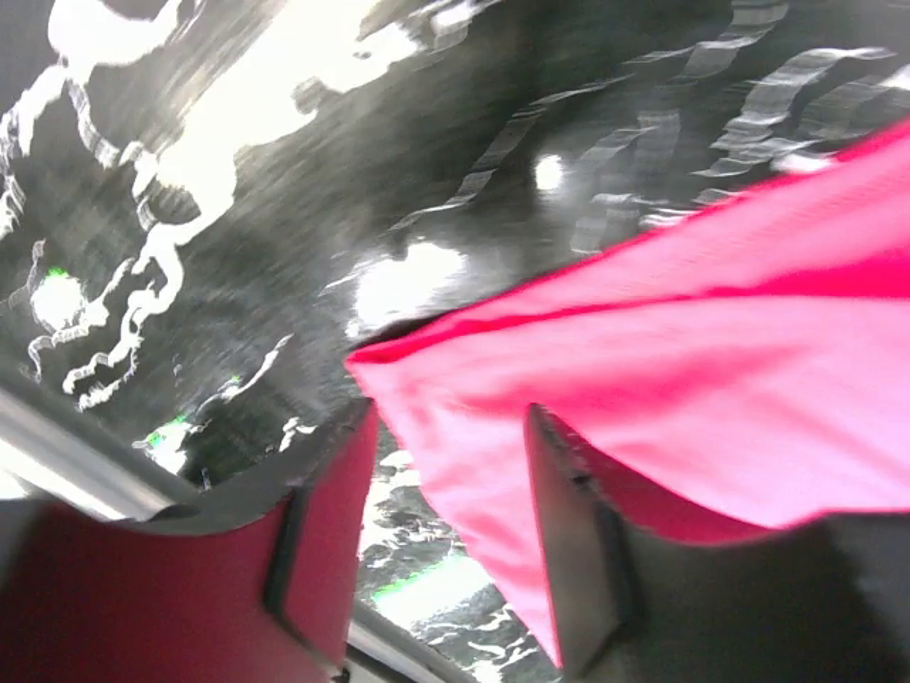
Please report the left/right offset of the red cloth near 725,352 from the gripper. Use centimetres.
10 centimetres to the right

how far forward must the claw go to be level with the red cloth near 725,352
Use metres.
0.04 metres

